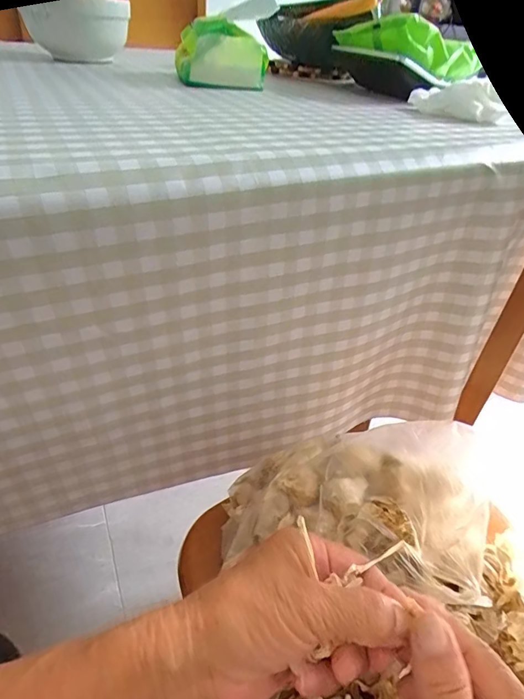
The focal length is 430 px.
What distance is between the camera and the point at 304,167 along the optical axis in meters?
0.291

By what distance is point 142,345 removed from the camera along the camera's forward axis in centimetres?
30.9

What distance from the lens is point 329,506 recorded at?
310 mm

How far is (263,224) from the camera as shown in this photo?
0.956ft

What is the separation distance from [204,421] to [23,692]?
220mm

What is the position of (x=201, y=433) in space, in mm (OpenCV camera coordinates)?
(-56, 77, 395)

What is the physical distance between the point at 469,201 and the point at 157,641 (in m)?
0.382

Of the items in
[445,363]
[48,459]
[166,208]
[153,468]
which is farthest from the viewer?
[445,363]

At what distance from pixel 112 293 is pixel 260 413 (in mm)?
189

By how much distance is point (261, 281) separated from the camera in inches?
12.51

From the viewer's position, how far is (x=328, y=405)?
16.97 inches

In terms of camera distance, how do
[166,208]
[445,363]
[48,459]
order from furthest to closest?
[445,363] > [48,459] > [166,208]

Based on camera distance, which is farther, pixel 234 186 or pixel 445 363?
pixel 445 363

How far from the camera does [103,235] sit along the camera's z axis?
0.246m

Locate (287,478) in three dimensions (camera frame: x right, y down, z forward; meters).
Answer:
(0.019, 0.096, 0.320)

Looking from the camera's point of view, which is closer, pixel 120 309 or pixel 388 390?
pixel 120 309

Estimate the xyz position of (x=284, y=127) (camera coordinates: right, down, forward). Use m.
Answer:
(0.028, -0.274, 0.528)

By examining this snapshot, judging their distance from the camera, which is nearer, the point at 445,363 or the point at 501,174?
the point at 501,174

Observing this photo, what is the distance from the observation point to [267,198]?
283mm

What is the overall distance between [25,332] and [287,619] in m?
0.219

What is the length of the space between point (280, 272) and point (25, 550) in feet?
2.566

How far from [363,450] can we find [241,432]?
0.390ft

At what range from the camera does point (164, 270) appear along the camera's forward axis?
0.278 m
